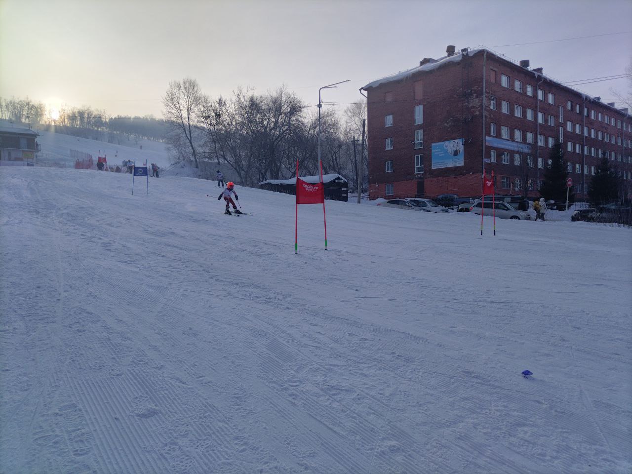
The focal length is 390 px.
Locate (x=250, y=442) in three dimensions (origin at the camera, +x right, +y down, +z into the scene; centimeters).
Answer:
(-51, 158, 297)

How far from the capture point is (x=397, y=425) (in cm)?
315

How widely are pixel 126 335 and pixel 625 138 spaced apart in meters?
68.5

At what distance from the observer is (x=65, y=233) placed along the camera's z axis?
10.7 meters

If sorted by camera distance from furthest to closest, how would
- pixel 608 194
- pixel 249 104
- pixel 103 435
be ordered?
pixel 249 104
pixel 608 194
pixel 103 435

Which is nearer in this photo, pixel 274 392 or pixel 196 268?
pixel 274 392

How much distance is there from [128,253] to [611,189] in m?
44.9

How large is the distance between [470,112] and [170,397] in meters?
44.0

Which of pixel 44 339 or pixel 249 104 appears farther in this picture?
pixel 249 104

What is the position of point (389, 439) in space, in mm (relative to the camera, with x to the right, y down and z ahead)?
(571, 1575, 3002)

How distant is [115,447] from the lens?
2.91 meters

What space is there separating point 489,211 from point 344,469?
86.9 ft

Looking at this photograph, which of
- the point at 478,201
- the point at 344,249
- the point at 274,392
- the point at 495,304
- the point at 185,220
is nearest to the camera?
the point at 274,392

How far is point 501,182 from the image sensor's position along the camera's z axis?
4231 centimetres

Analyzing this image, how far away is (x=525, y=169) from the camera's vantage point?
127ft

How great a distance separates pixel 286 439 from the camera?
3.01m

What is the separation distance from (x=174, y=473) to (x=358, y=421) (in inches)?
56.9

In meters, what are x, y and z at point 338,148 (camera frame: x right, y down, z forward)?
(4.07, -16.06, 69.81)

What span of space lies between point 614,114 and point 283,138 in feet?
187

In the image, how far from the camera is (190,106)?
6059cm

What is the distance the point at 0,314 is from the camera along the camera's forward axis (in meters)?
5.15

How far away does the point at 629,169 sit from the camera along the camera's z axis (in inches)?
1598

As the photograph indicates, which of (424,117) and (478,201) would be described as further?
(424,117)
